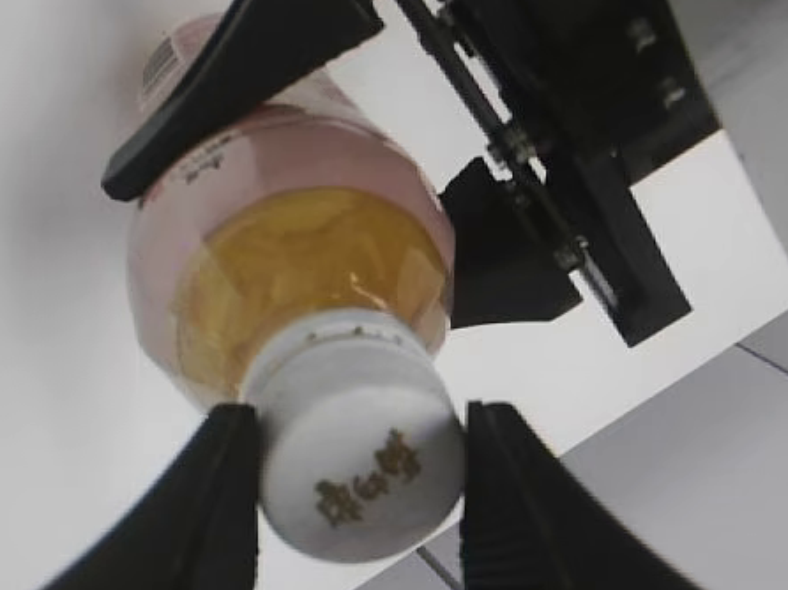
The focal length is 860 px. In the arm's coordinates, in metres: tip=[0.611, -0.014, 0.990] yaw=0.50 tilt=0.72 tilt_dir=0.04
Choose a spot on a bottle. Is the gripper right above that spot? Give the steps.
Bottle: at (292, 246)
Where the gripper would land: (364, 476)
Offset right in the picture ≈ 0.013 m, after correcting for the viewing angle (in raw pixels, the point is left of the landing spot)
Offset up in the picture ≈ 0.012 m
Picture right, in the arm's axes = (cos(yaw), sin(yaw)) = (cos(0.50), sin(0.50)) = (0.878, 0.479)
Picture up, in the arm's axes = (-sin(yaw), cos(yaw)) = (-0.479, 0.878)
Move = offset right × picture right + offset up × picture up = 0.013 × (0.878, 0.479) + 0.012 × (-0.479, 0.878) = (0.006, 0.017) m
Goal = tip + move = (0.611, -0.014) + (0.006, 0.017) = (0.617, 0.003) m
Length of the move = √(0.006² + 0.017²) = 0.018 m
Lined up (within 0.02 m)? 0.018 < 0.02, so yes
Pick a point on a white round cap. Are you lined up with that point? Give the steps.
White round cap: at (363, 463)
Where the gripper would land: (364, 476)
Offset right in the picture ≈ -0.003 m
Offset up in the picture ≈ 0.009 m
Picture right, in the arm's axes = (cos(yaw), sin(yaw)) = (cos(0.50), sin(0.50)) = (0.878, 0.479)
Picture up, in the arm's axes = (-sin(yaw), cos(yaw)) = (-0.479, 0.878)
Move = offset right × picture right + offset up × picture up = -0.003 × (0.878, 0.479) + 0.009 × (-0.479, 0.878) = (-0.007, 0.006) m
Goal = tip + move = (0.611, -0.014) + (-0.007, 0.006) = (0.604, -0.008) m
Length of the move = √((-0.007)² + 0.006²) = 0.009 m
Lined up (within 0.02 m)? 0.009 < 0.02, so yes
